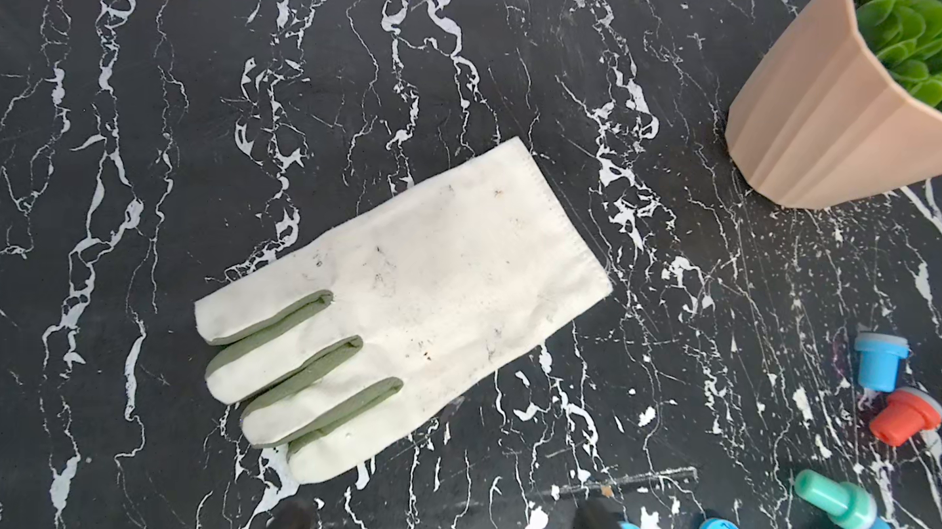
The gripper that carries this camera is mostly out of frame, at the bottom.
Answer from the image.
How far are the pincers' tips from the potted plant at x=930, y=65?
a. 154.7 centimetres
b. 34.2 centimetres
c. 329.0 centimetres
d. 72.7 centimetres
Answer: b
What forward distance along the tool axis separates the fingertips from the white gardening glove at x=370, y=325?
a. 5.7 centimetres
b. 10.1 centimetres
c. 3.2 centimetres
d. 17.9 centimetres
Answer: d
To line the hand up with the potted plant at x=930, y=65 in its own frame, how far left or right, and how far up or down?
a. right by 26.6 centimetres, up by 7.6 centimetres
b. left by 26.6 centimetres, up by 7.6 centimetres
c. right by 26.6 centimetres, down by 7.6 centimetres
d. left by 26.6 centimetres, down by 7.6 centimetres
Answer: a
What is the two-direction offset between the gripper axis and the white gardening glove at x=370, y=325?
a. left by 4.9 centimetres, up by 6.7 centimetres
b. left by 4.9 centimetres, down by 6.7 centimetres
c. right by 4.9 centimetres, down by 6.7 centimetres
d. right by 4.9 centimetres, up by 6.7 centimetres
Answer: b
